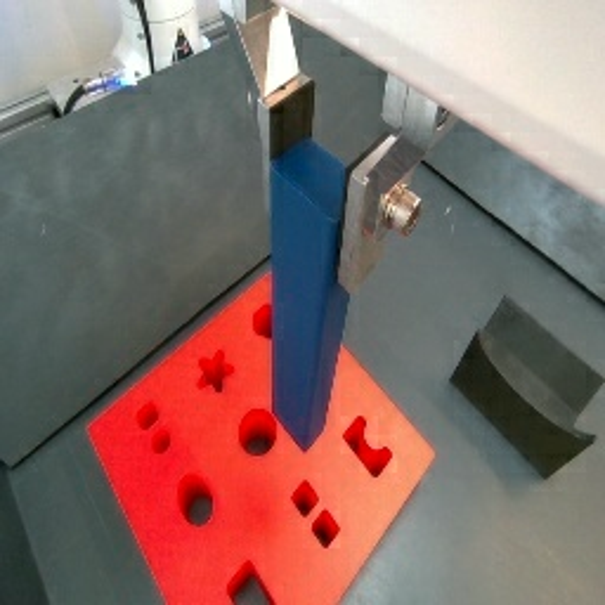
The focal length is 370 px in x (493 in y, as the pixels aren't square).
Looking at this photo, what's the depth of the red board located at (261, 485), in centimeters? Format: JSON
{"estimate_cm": 31.8}
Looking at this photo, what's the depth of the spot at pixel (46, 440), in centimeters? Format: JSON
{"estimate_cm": 37.9}
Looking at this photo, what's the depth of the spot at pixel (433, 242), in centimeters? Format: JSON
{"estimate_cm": 53.5}
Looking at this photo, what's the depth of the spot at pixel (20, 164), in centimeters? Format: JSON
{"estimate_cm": 35.3}
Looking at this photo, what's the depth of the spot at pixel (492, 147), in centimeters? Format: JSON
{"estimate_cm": 53.7}
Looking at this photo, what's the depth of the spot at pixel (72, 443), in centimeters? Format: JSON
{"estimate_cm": 37.9}
